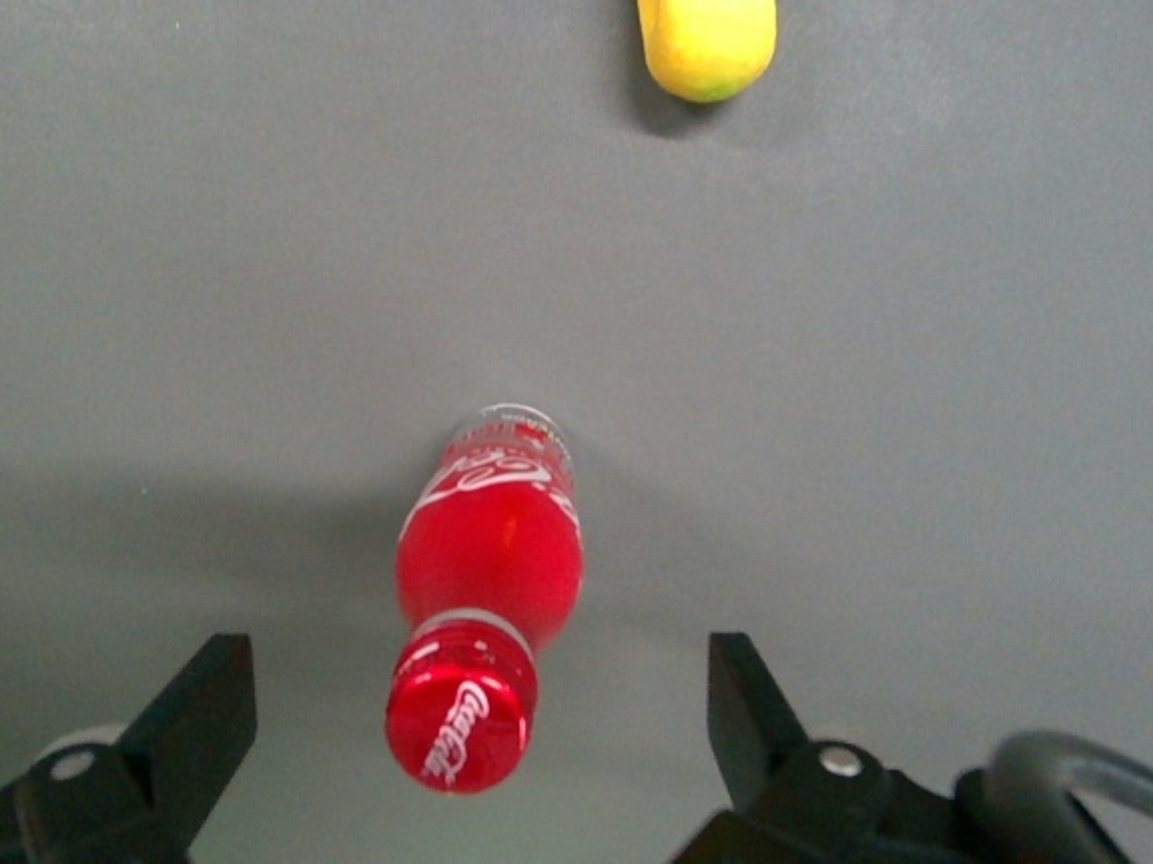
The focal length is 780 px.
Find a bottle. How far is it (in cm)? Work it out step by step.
Position in the image: (492, 542)
Endpoints: (397, 592), (575, 605)
Span in pixels = sqrt((575 - 397)**2 + (605 - 592)**2) = 178 px
Physical span ~ 4.5 cm
Distance = focal length * physical span / span in pixels = 780 * 4.5 / 178 = 19.7 cm
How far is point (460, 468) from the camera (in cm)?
22.4
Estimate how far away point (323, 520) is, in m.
0.325
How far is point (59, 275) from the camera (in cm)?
31.0
